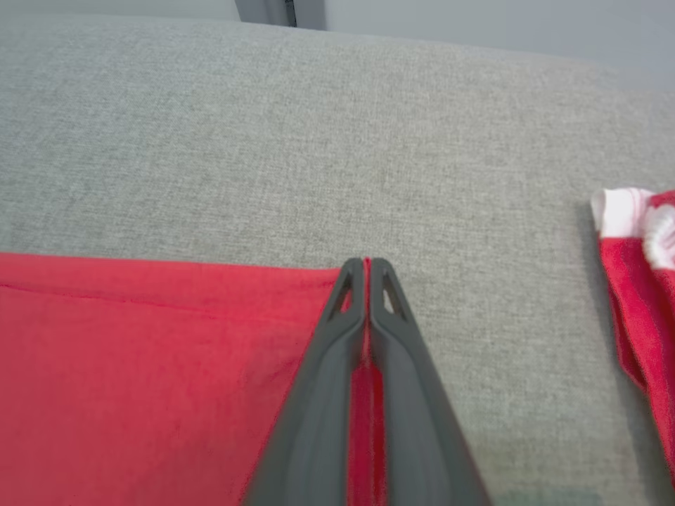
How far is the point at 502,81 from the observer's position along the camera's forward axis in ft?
0.56

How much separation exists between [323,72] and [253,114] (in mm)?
45

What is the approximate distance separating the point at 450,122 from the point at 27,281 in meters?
0.18

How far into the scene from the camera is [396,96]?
0.17 meters

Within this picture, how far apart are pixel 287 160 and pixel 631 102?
0.18m

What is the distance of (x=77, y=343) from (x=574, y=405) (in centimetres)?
16.8

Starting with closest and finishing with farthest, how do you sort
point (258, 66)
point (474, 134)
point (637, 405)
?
point (637, 405), point (474, 134), point (258, 66)

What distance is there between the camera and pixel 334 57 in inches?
7.24

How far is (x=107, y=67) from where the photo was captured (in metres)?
0.19

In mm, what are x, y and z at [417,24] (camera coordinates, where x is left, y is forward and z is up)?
(-107, 446, 308)

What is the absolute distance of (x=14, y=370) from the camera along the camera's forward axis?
118mm

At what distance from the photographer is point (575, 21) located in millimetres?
393

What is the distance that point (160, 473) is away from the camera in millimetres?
105

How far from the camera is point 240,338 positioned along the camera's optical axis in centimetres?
12.0

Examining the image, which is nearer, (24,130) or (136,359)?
(136,359)

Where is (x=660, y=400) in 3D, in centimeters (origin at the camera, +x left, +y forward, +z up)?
(-10.0, 9.5, -4.6)

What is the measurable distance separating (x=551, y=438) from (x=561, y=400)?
13 mm

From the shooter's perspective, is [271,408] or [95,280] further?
[95,280]

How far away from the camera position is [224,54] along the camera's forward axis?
0.614 feet

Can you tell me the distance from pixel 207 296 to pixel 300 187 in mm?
56

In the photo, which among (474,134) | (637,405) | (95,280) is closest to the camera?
(637,405)

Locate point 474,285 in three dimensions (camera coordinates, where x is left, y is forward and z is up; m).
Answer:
(-0.051, 0.124, -0.012)

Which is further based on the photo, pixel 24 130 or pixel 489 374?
pixel 24 130
